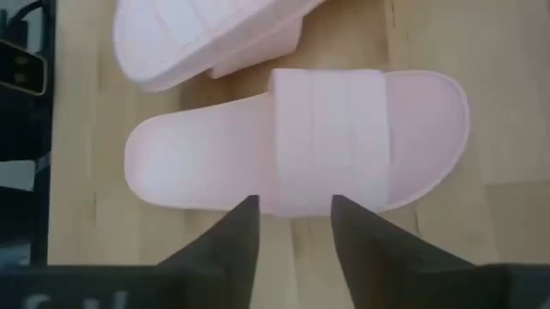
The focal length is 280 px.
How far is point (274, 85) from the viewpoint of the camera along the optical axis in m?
0.177

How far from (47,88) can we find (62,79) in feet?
0.056

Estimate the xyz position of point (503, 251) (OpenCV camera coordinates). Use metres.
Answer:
(0.149, 0.062, 0.182)

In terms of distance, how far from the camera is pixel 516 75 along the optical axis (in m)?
0.196

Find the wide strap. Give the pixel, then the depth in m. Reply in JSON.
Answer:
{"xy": [331, 129], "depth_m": 0.170}

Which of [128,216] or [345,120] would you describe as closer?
[345,120]

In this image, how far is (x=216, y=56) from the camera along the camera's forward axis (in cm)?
18.9

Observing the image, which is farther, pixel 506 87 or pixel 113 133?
pixel 113 133

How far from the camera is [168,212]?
0.804 ft

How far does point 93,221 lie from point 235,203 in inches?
6.22

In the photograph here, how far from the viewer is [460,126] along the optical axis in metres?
0.177

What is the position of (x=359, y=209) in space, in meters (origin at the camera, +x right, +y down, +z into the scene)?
(0.028, 0.017, 0.092)

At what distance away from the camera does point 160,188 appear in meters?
0.214

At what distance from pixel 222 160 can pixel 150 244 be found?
108mm

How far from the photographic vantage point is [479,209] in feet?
0.620

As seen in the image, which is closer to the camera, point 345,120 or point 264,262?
point 345,120

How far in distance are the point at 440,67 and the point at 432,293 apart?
0.676 ft

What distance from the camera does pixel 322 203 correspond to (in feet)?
0.552
